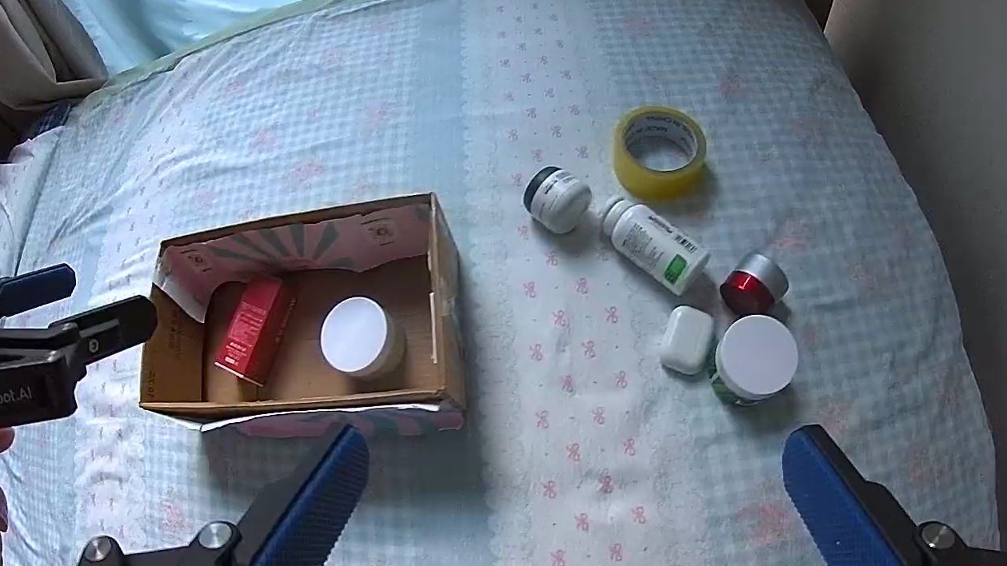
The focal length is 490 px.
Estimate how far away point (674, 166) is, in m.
0.505
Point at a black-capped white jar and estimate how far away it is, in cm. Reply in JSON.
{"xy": [558, 197], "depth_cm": 43.9}
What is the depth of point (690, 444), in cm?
39.8
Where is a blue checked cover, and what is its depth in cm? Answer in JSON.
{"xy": [557, 544], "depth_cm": 36.7}
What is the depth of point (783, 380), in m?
0.369
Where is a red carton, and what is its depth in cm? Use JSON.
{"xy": [250, 333], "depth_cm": 39.6}
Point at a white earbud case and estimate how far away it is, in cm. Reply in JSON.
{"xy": [686, 340], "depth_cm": 42.2}
